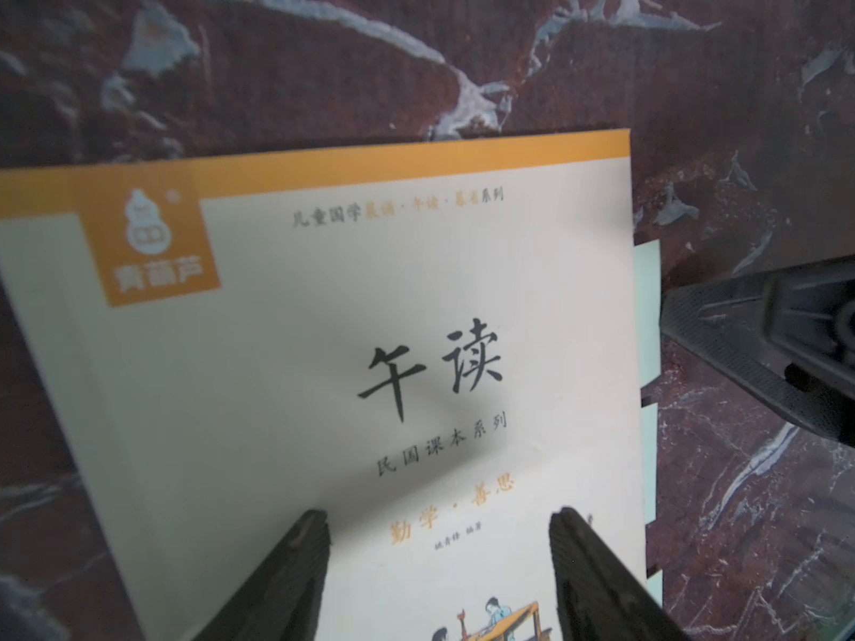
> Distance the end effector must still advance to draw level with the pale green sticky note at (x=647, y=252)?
0.070m
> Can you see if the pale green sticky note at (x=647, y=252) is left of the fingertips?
no
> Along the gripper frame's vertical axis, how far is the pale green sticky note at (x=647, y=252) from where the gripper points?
up 0.047m
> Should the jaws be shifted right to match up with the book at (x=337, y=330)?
no
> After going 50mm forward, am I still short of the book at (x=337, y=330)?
no
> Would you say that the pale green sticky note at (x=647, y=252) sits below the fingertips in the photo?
no
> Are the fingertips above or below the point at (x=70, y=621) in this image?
above
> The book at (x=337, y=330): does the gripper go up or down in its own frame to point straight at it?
up
